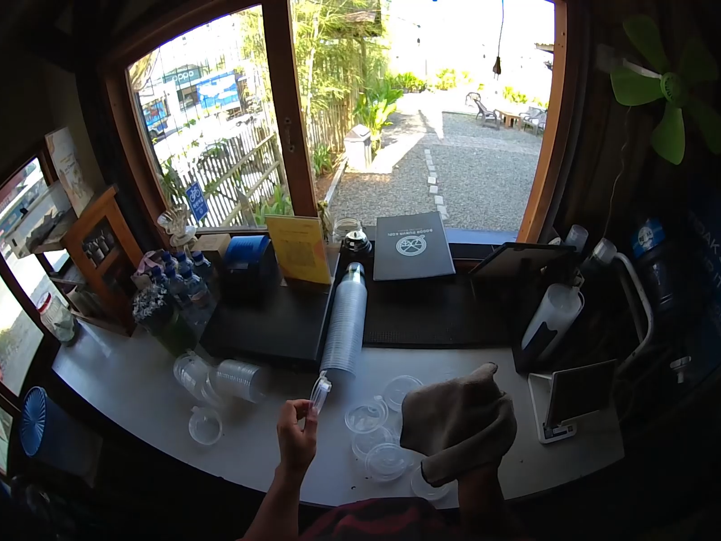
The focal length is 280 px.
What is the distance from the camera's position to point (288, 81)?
0.594m

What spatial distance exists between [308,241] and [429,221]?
47.4 cm

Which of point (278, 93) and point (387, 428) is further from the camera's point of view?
point (278, 93)

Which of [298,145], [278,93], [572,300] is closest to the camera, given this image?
[572,300]

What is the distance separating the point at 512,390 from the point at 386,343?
37.4 cm

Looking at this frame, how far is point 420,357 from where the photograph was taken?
702 millimetres

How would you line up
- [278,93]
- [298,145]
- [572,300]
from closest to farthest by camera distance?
[572,300] → [278,93] → [298,145]

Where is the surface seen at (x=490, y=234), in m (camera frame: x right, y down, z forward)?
(0.526, -0.144, 1.032)

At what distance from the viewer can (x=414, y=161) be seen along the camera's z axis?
4.310 m

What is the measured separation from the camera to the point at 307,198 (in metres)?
0.856

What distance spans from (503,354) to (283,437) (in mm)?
597

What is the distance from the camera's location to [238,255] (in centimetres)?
73.0

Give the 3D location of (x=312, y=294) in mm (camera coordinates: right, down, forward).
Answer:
(-133, 66, 758)

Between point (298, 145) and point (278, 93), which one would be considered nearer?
point (278, 93)

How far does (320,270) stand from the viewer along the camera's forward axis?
0.734m

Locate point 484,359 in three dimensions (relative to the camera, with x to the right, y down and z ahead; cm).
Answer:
(33.4, 24.3, 66.9)

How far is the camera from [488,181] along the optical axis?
3749 mm

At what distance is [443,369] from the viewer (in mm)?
655

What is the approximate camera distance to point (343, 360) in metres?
0.617

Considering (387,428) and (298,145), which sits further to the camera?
(298,145)

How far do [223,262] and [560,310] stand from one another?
87.7cm

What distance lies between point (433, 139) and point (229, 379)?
5787 mm

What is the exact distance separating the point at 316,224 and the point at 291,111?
0.343m
